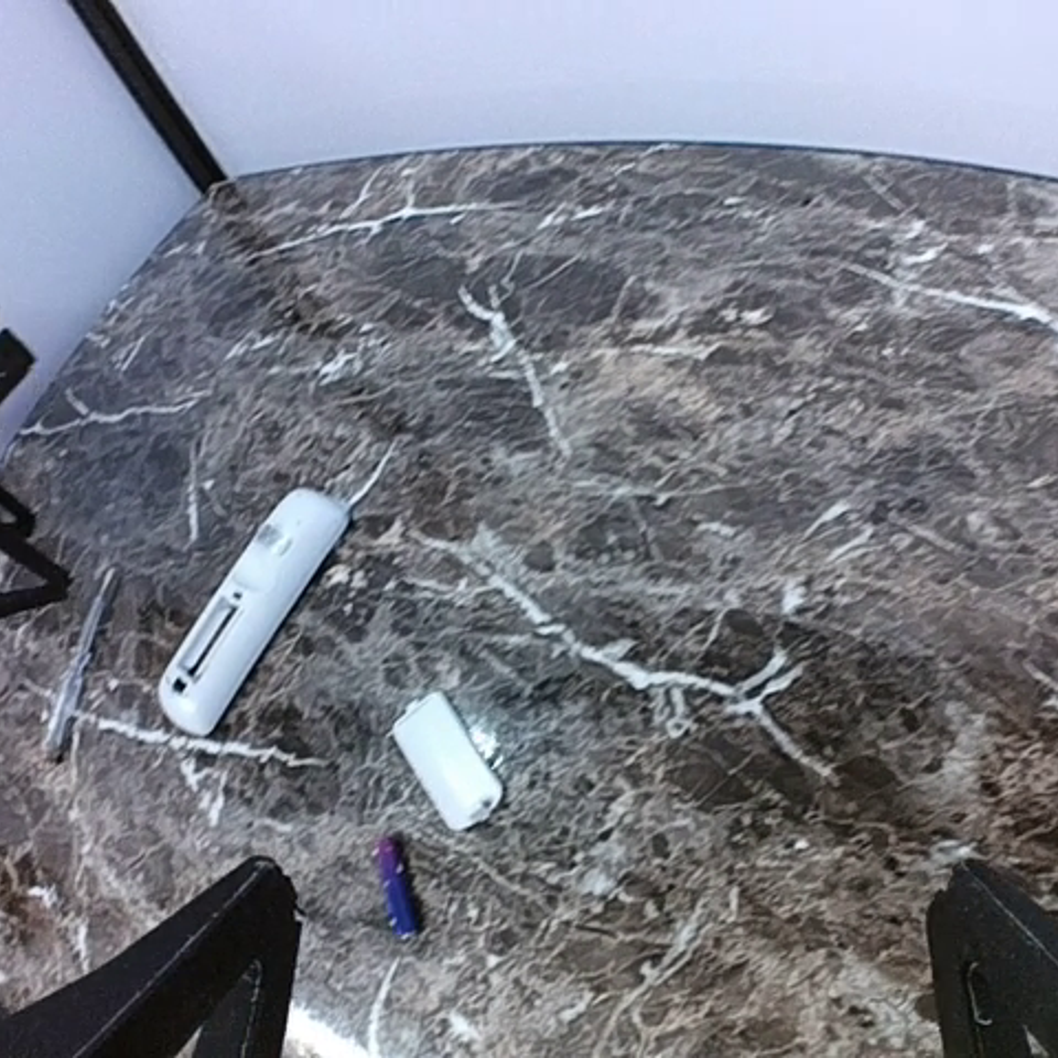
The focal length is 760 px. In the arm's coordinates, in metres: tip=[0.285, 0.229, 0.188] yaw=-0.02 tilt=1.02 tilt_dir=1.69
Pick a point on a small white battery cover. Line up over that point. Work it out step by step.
Small white battery cover: at (461, 783)
Where the gripper would land: (731, 935)
Error right in the image ≈ -0.105 m
Error up in the image ≈ 0.063 m
Image right, in the arm's axes = (cos(yaw), sin(yaw)) = (cos(-0.02), sin(-0.02)) = (1.000, -0.020)
Image up, in the arm's axes = (-sin(yaw), cos(yaw)) = (0.020, 1.000)
Move = error right * image right + error up * image up = -0.105 * (1.000, -0.020) + 0.063 * (0.020, 1.000) = (-0.104, 0.065) m
Target = tip + move = (0.285, 0.229) + (-0.104, 0.065) = (0.181, 0.294) m
Distance to move = sqrt((-0.104)^2 + 0.065^2) = 0.123 m
Lined up before the move (within 0.02 m)? 0.123 >= 0.02, so no
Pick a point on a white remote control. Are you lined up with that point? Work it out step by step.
White remote control: at (305, 527)
Where the gripper would land: (731, 935)
Error right in the image ≈ -0.201 m
Error up in the image ≈ 0.192 m
Image right, in the arm's axes = (cos(yaw), sin(yaw)) = (cos(-0.02), sin(-0.02)) = (1.000, -0.020)
Image up, in the arm's axes = (-sin(yaw), cos(yaw)) = (0.020, 1.000)
Move = error right * image right + error up * image up = -0.201 * (1.000, -0.020) + 0.192 * (0.020, 1.000) = (-0.197, 0.196) m
Target = tip + move = (0.285, 0.229) + (-0.197, 0.196) = (0.088, 0.425) m
Distance to move = sqrt((-0.197)^2 + 0.196^2) = 0.278 m
Lined up (within 0.02 m)? 0.278 >= 0.02, so no
